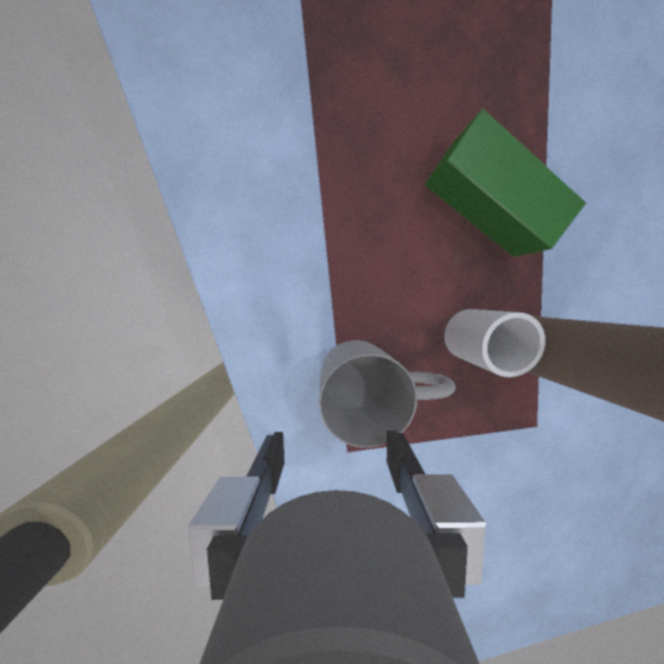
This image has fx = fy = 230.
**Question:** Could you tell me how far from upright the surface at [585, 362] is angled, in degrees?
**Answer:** 0

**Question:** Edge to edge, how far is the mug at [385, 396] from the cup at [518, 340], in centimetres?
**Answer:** 2.4

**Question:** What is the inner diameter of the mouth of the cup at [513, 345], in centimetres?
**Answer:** 4.2

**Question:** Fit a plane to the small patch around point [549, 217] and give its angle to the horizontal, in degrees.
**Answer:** 0

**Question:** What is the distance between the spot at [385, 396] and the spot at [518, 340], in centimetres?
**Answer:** 12.1

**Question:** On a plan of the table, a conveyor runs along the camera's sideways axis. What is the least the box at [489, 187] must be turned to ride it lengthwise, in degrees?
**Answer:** 34

